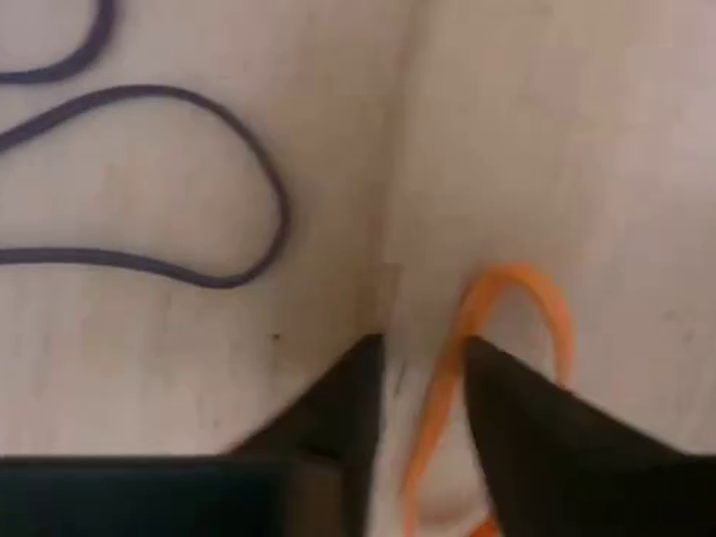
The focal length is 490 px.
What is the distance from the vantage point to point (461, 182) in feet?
0.298

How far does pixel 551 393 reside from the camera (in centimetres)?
7.6

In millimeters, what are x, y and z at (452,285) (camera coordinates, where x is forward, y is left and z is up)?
(96, -19, -3)

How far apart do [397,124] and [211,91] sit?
32 millimetres

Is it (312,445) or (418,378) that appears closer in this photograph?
(312,445)

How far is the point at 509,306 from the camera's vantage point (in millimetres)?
99

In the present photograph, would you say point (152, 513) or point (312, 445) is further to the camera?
point (312, 445)

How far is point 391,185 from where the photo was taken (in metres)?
0.090

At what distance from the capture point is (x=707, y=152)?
9.3cm

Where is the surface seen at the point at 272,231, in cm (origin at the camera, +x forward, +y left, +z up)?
(9.1, 1.6, 0.7)

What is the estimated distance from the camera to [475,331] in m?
0.100

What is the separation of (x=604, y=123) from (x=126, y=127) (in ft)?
0.284

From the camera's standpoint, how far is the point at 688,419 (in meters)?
0.107

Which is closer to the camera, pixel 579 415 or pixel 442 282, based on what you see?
pixel 579 415

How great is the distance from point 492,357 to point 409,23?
62mm

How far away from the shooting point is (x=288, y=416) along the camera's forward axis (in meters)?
0.068

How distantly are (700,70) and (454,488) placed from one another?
10.1 centimetres

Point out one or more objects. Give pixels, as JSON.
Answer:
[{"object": "orange band", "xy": [446, 379]}]
